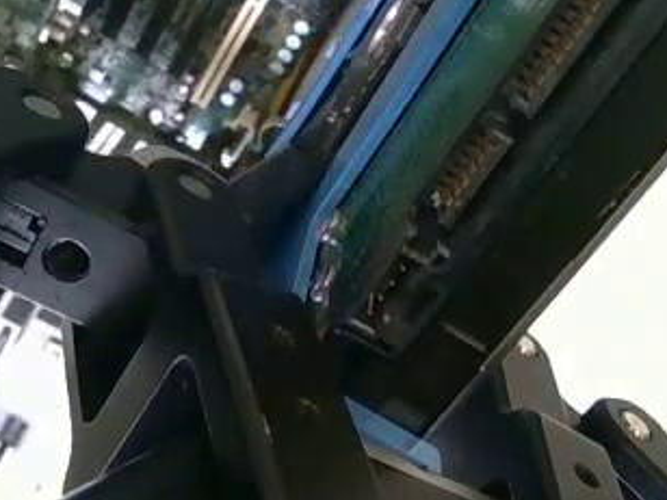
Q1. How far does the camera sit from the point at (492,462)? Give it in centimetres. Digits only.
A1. 10.8

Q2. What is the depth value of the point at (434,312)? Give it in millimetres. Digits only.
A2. 113

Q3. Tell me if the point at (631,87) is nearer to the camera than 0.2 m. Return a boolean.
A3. true

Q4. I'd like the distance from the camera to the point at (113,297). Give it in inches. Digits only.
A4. 4.1

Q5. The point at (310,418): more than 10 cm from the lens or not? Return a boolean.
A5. false

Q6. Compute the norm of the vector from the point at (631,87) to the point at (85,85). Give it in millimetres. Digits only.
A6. 433

